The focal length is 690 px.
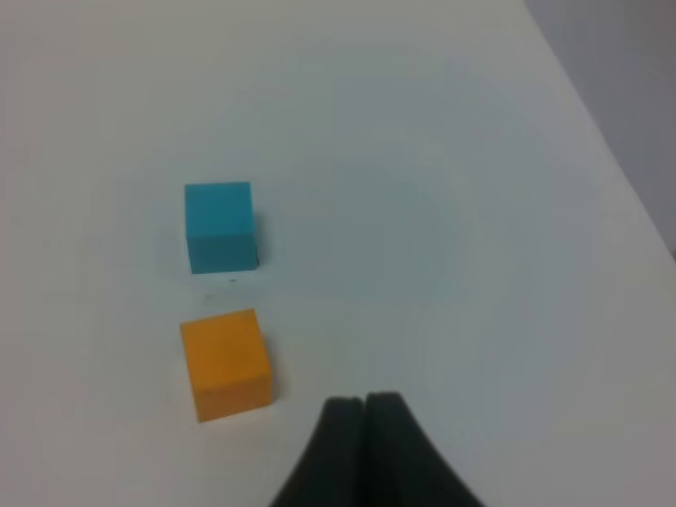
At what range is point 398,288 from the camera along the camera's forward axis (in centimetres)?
44.5

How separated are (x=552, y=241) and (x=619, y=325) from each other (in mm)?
73

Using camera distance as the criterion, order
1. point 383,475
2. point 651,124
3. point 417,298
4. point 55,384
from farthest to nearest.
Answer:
point 651,124
point 417,298
point 55,384
point 383,475

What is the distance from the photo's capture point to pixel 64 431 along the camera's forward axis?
36.8 cm

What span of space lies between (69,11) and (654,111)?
0.480 meters

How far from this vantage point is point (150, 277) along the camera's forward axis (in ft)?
1.422

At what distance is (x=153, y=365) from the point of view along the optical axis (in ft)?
1.300

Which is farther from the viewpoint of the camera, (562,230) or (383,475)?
(562,230)

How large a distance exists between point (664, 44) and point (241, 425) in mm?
398

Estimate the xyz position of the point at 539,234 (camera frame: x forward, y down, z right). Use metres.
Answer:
(0.486, -0.013, 0.140)

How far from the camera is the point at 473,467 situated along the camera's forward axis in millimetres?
375

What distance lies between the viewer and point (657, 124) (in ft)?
1.723

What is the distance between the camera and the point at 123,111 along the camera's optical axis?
523 millimetres

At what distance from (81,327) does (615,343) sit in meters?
0.324

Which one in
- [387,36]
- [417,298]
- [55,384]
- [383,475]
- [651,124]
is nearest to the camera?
[383,475]

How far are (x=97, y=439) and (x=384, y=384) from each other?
6.27 inches

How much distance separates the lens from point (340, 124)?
538 mm

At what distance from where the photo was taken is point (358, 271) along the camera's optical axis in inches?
17.78

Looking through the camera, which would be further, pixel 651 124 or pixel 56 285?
pixel 651 124

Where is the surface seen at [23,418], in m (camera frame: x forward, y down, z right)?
(0.370, 0.088, -0.167)

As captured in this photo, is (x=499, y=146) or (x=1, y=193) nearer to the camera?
(x=1, y=193)

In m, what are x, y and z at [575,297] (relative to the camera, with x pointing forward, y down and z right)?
(0.453, 0.028, 0.154)
